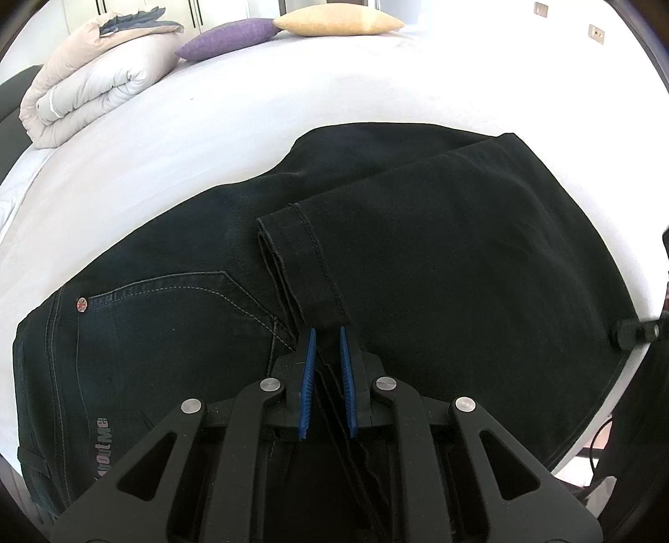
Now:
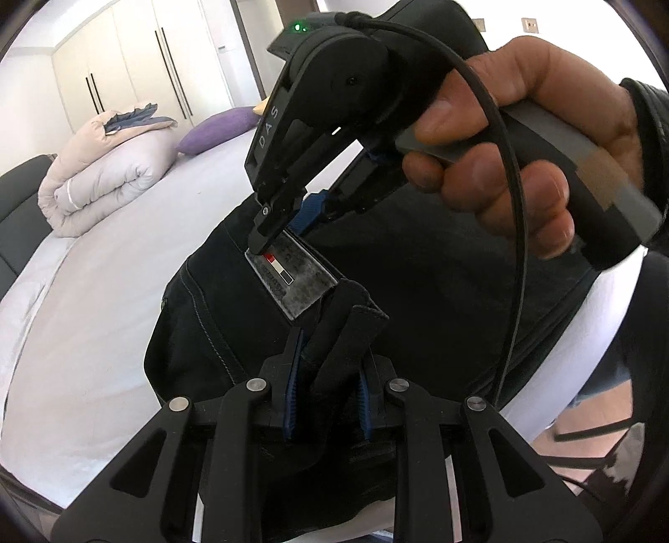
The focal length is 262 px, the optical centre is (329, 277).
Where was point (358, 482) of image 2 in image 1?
[324, 493]
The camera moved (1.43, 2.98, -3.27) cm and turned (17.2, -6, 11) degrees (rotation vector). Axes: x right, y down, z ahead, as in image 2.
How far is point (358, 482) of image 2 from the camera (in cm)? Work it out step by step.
Same point in image 1: (324, 493)
Lens distortion: too large to triangulate
Estimated depth: about 8.9 cm
